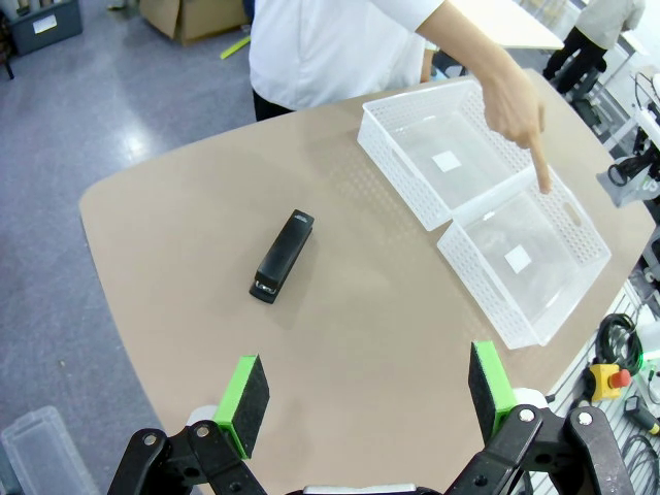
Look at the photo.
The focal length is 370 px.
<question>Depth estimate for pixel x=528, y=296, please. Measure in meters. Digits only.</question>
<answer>0.545</answer>
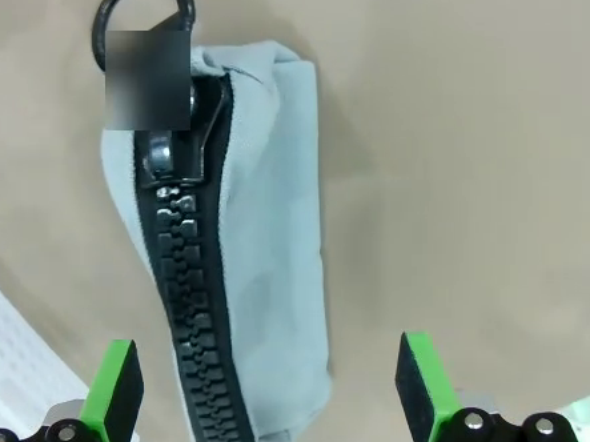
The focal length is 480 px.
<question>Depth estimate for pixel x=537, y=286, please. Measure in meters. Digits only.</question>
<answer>0.249</answer>
